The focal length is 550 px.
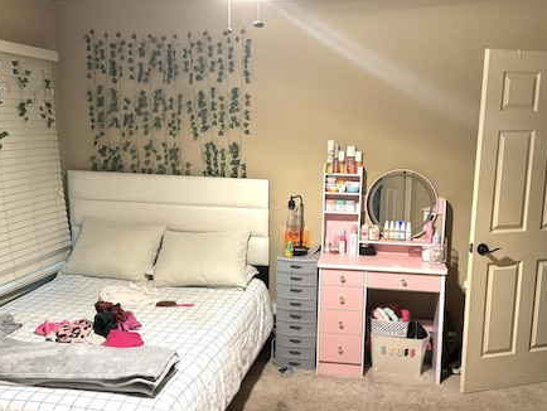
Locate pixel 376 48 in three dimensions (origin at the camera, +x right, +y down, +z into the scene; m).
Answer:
(0.70, -1.07, 3.73)

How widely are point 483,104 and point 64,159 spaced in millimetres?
3051

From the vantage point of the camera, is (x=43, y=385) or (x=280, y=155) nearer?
(x=43, y=385)

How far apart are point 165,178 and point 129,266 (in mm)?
702

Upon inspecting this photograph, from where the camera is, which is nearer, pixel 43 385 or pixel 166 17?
pixel 43 385

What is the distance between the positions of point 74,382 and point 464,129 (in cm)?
286

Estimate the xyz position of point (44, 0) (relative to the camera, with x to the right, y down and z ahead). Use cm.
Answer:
(-163, -146, 402)

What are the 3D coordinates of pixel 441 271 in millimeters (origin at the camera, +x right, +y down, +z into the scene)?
(1065, 419, 3395)

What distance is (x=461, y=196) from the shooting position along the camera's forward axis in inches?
148

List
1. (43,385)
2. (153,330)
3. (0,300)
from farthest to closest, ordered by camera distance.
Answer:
(0,300)
(153,330)
(43,385)

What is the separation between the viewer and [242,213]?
3.94 metres

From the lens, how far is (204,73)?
399cm

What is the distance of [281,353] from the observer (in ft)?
12.1

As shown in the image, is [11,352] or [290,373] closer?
[11,352]

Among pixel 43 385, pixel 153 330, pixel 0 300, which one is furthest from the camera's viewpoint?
pixel 0 300

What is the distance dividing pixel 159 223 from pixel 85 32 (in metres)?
1.52

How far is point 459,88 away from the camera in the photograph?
3.67 m

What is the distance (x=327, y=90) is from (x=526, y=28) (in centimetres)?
136

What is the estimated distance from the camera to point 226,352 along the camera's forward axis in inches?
111

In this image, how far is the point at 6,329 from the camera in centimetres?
293

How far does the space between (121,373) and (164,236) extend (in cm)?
178

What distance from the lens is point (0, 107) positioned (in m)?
3.53

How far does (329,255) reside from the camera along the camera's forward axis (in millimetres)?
3765
